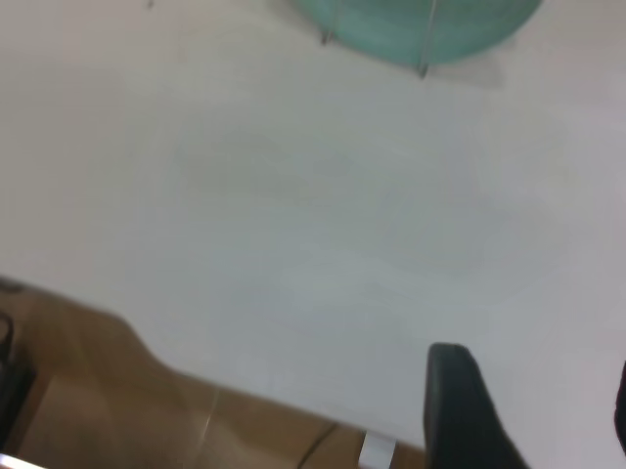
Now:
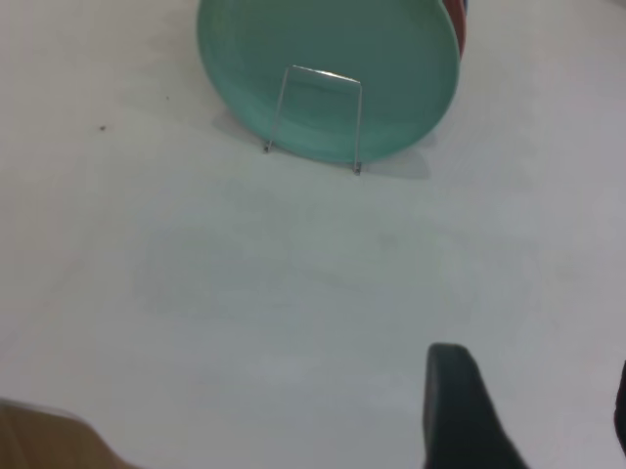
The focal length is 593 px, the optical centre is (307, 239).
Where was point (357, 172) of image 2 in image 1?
[422, 72]
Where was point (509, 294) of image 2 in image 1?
[571, 222]
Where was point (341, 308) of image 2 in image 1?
[389, 223]
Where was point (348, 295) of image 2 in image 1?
[398, 210]
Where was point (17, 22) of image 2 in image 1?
out of view
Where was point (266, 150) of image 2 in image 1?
[324, 42]
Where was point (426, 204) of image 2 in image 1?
[494, 116]
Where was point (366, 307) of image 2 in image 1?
[415, 224]
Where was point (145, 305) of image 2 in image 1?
[189, 202]
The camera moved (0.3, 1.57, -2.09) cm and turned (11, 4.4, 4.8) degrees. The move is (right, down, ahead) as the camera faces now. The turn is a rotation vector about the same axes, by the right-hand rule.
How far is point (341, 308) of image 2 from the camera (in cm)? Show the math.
In image 1: (389, 223)
Lens distortion: small
With the camera's turn undone = (389, 223) rotated by (-11, -4.4, -4.8) degrees = (347, 332)
Disparity in y = 332 - 308 = 24 px
Pixels from centre = 332 - 239 = 93 px
Depth = (focal length * move down - pixels from centre * move ahead) / disparity = (593 * 1.57 - 93 * (-2.09)) / 24 = (931.01 - (-194.37)) / 24 = 1125.38 / 24 = 46.9 cm
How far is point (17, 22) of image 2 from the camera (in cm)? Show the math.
In image 1: out of view, so can't triangulate
Depth by eye ≈ 58.6 cm
